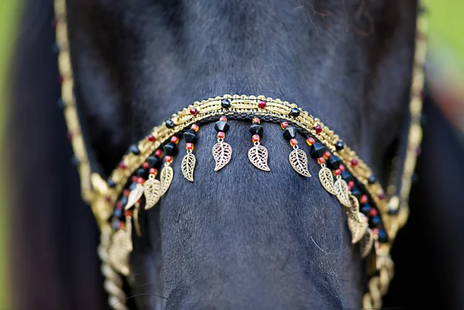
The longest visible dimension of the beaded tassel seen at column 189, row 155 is 3 centimetres.
